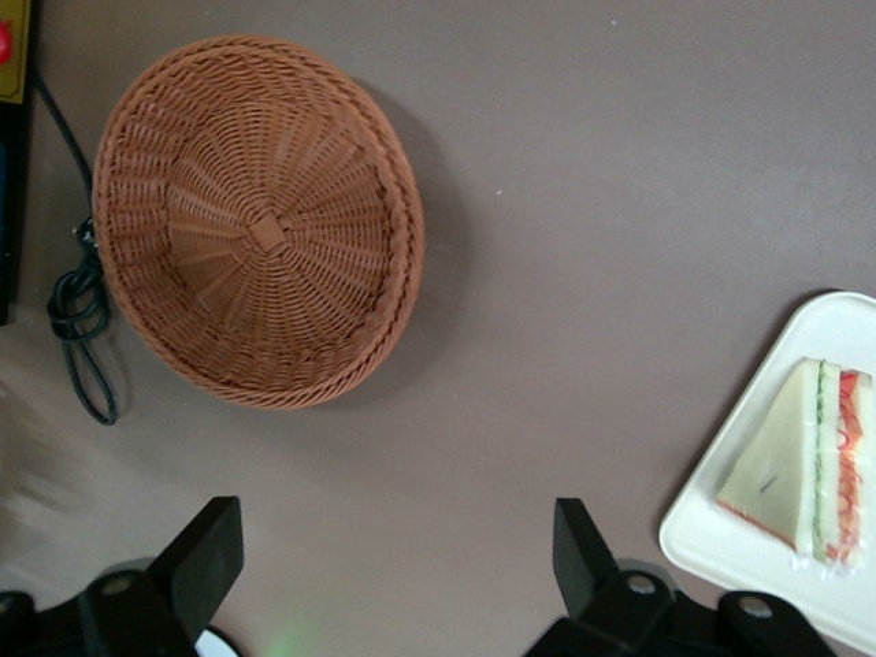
From the end effector fingertips to the sandwich at (801, 459) it is 332 millimetres.
